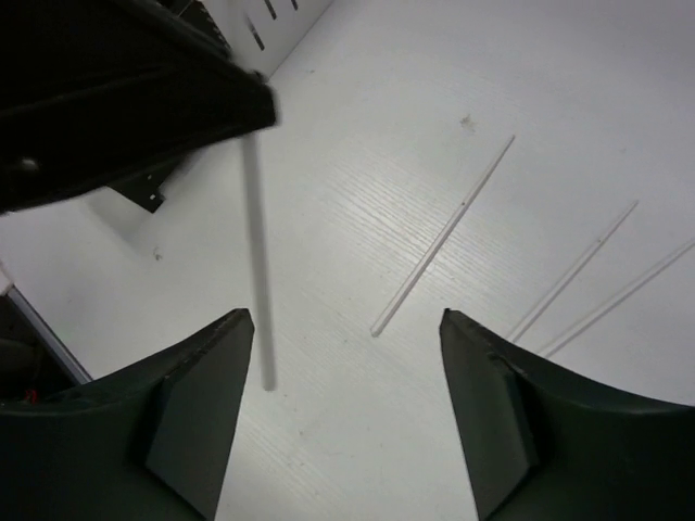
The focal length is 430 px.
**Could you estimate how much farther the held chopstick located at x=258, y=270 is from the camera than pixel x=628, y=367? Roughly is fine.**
0.10 metres

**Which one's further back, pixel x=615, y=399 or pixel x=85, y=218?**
pixel x=85, y=218

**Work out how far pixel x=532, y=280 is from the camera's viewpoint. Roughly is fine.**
0.36 metres

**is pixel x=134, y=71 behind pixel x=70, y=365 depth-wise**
nope

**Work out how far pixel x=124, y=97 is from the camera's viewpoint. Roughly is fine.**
0.11 metres

